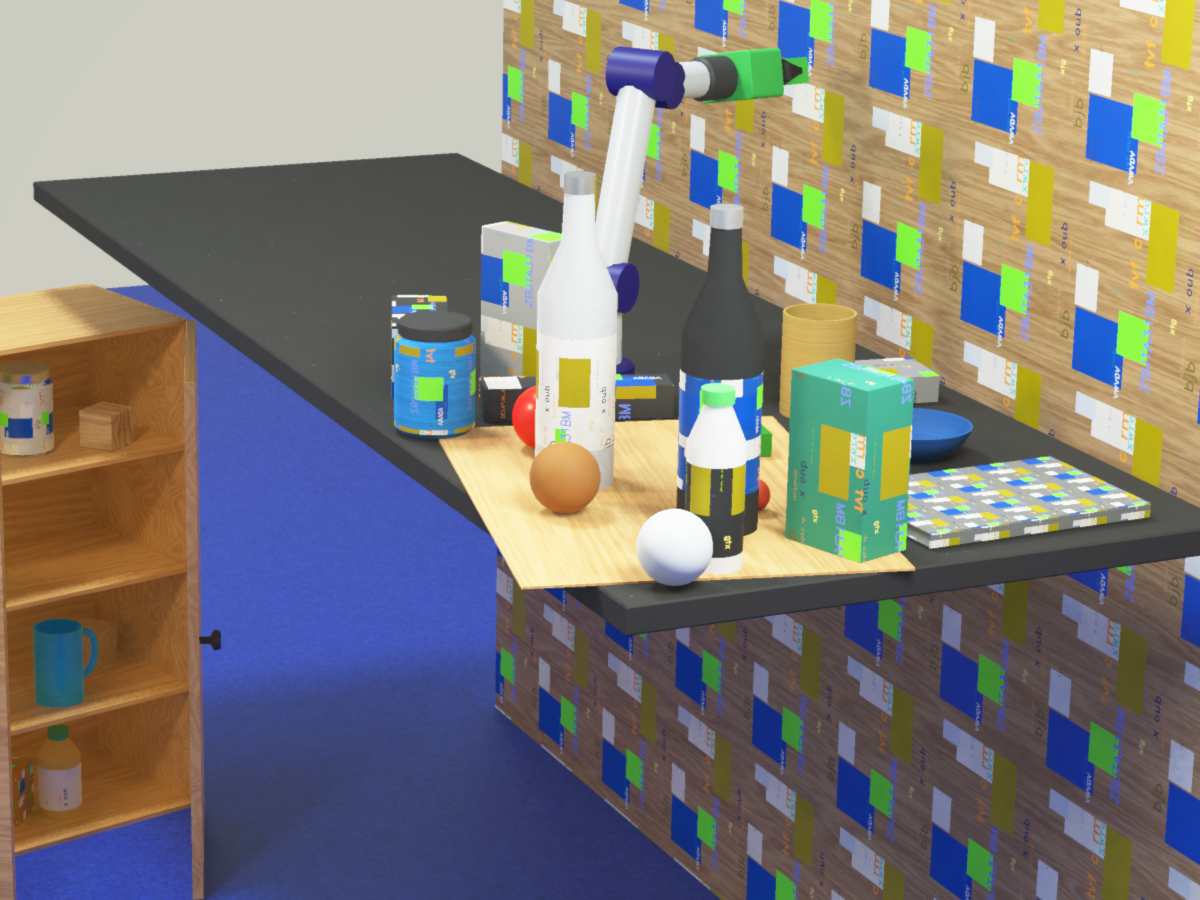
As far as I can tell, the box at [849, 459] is 2.80 m from the camera.
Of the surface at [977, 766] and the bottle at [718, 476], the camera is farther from the surface at [977, 766].
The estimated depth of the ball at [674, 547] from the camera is 2.71 m.
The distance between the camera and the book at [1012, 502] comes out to 2.96 m.
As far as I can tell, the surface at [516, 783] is 4.61 m from the camera.
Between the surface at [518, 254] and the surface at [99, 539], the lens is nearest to the surface at [518, 254].
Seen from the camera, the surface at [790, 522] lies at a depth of 2.87 m.
